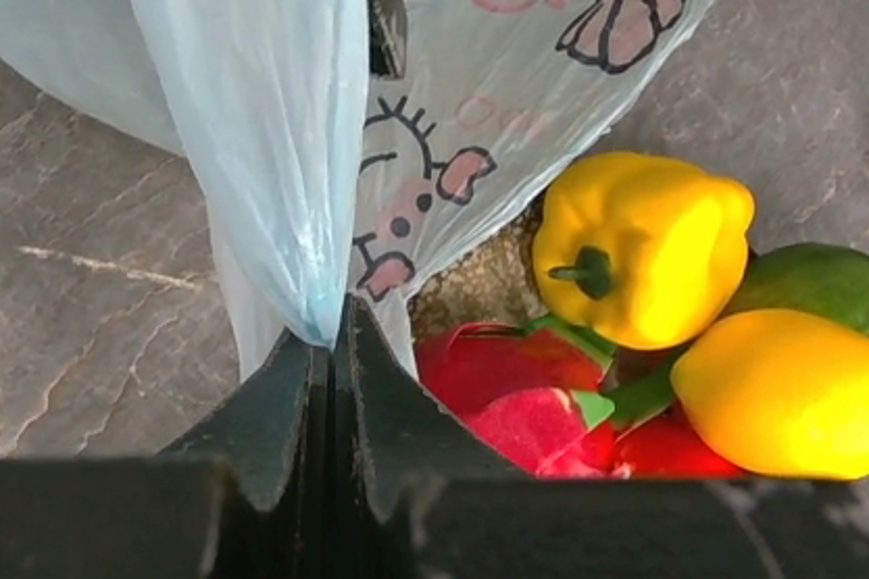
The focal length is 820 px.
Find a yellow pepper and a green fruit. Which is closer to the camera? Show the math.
Yellow pepper: pixel (638, 255), depth ~ 30.0 cm
Green fruit: pixel (824, 280), depth ~ 35.8 cm
Compare the depths: 30.0 < 35.8
Answer: yellow pepper
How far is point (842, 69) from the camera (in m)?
0.449
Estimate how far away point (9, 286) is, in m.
0.290
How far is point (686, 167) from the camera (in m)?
0.322
